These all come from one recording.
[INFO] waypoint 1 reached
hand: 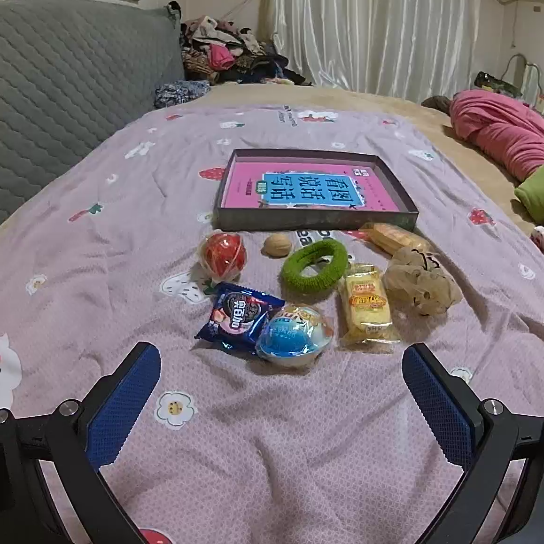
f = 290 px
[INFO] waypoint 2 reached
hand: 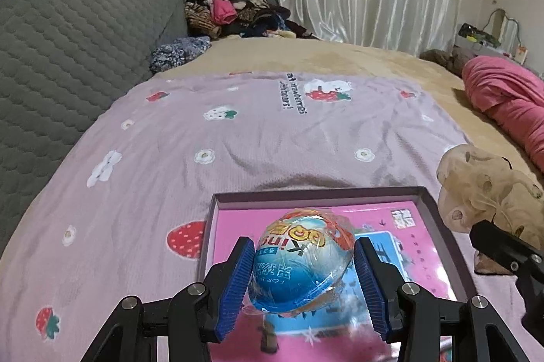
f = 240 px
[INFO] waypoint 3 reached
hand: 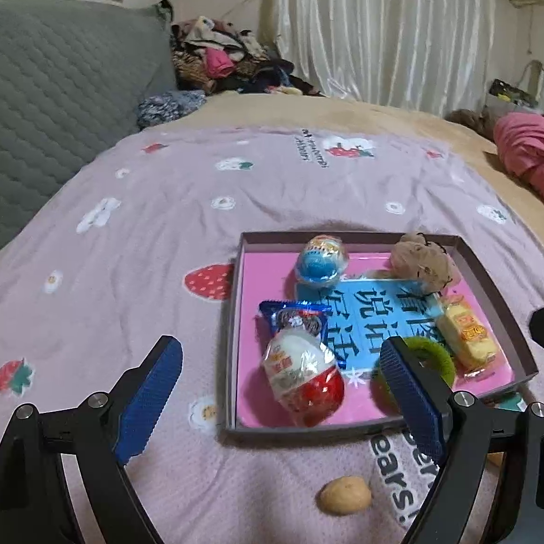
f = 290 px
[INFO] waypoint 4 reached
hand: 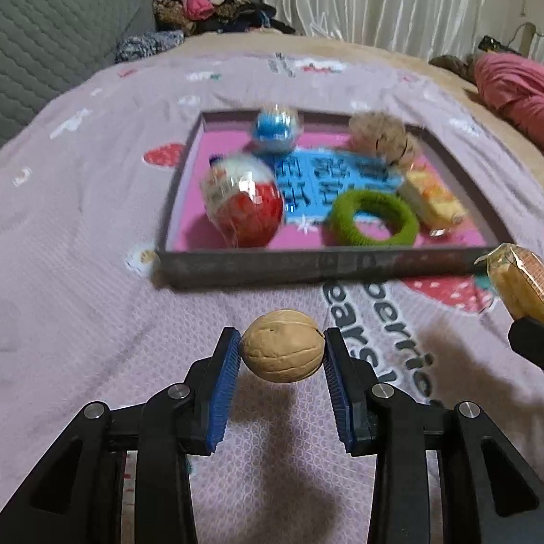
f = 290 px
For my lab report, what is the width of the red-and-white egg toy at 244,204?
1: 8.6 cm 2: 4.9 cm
2
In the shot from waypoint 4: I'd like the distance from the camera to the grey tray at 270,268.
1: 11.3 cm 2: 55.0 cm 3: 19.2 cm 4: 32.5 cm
3
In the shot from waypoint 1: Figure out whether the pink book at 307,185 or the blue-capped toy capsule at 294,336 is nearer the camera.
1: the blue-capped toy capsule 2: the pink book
1
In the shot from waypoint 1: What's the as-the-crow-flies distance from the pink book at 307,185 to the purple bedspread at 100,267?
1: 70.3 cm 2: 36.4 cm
2
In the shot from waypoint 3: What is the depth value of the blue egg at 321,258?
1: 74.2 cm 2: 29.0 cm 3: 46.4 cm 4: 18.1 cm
2
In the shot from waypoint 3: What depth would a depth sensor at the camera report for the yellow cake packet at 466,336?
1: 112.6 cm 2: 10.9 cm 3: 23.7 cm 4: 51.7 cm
3
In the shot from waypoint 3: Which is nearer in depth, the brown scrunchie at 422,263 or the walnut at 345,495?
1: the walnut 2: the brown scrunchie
1
